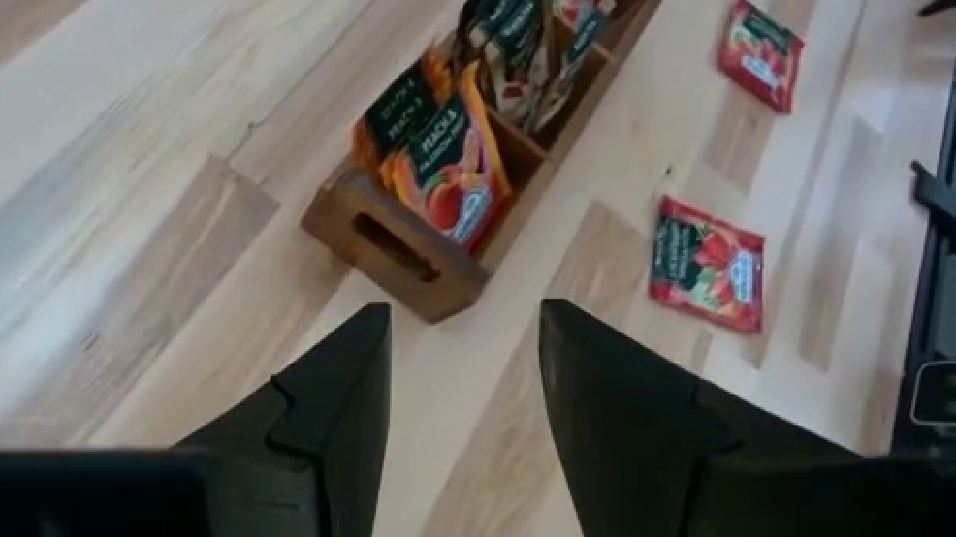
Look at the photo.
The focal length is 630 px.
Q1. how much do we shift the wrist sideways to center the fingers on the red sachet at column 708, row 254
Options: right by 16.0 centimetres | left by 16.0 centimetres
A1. right by 16.0 centimetres

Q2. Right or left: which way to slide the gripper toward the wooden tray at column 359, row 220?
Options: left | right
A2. left

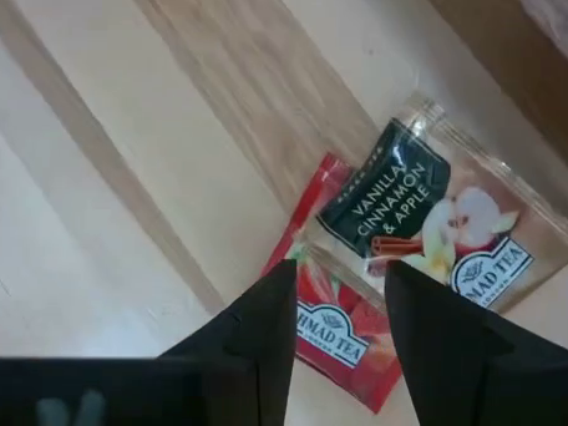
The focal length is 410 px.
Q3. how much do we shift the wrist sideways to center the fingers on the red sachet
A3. right by 0.5 centimetres

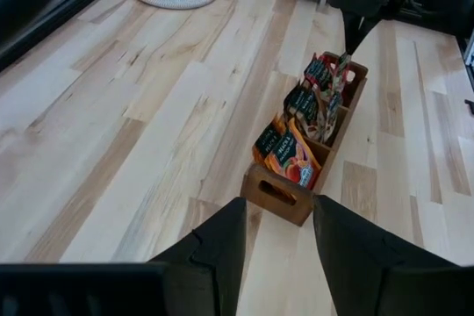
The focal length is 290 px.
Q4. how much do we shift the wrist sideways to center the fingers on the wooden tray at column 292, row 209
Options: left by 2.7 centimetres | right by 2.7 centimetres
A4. right by 2.7 centimetres

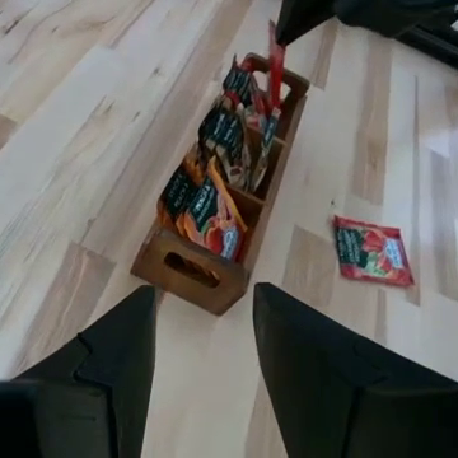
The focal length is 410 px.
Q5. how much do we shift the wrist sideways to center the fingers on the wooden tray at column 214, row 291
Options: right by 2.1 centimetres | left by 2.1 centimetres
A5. right by 2.1 centimetres

